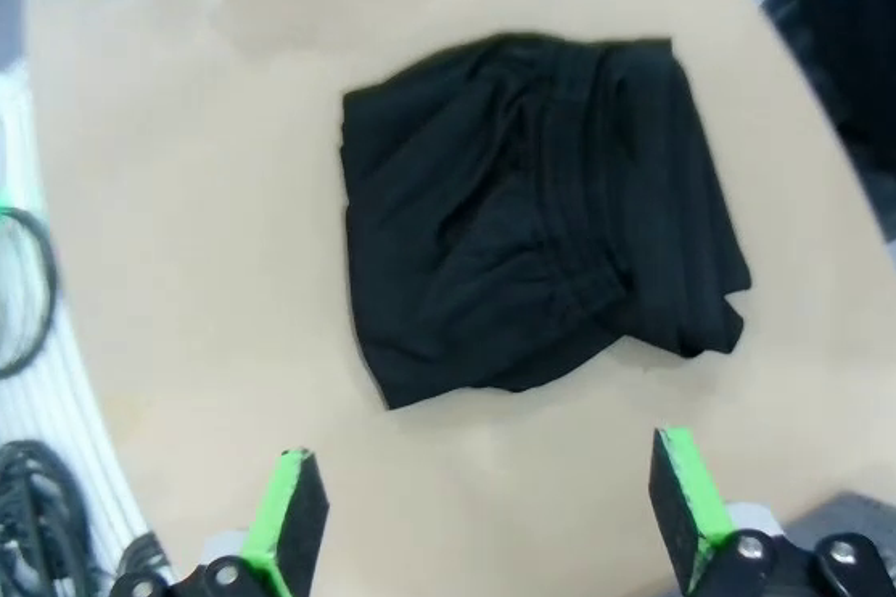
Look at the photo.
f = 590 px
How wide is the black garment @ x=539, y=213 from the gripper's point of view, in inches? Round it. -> 9 in, roughly.
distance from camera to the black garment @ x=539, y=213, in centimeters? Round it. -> 34 cm or so.
